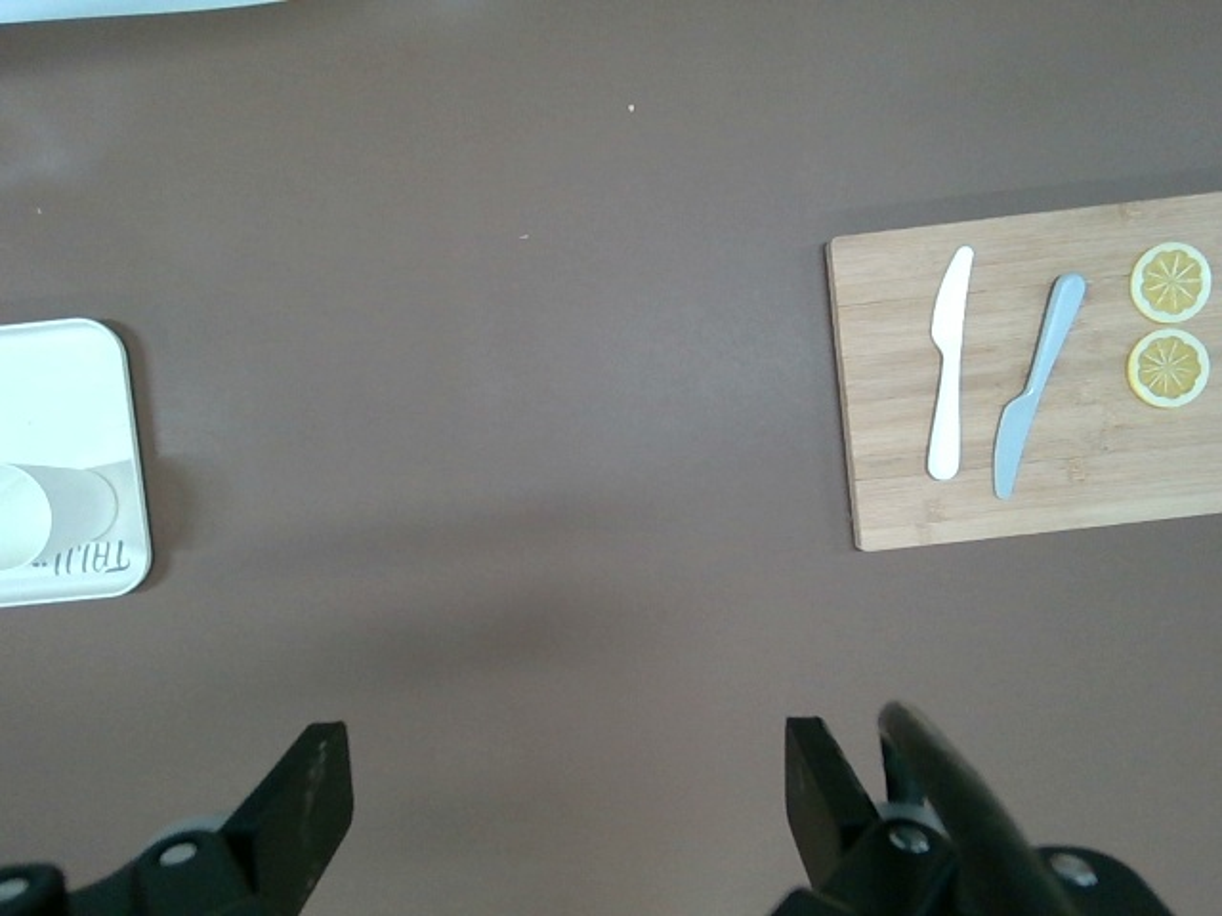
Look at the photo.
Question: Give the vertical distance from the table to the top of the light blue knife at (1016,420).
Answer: 0.017 metres

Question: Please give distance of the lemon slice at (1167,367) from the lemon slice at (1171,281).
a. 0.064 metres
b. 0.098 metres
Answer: a

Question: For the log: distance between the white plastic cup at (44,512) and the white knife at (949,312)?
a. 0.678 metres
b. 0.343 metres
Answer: a

